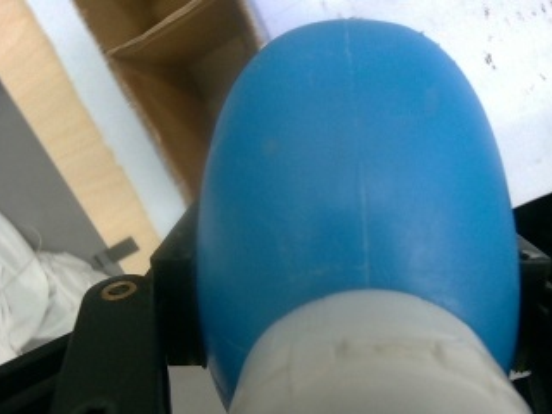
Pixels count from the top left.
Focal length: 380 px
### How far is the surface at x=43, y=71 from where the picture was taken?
Around 0.44 metres.

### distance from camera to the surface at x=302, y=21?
Around 0.38 metres.

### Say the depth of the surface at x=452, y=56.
Around 0.37 metres.

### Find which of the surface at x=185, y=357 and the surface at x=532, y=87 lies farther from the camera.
The surface at x=532, y=87.

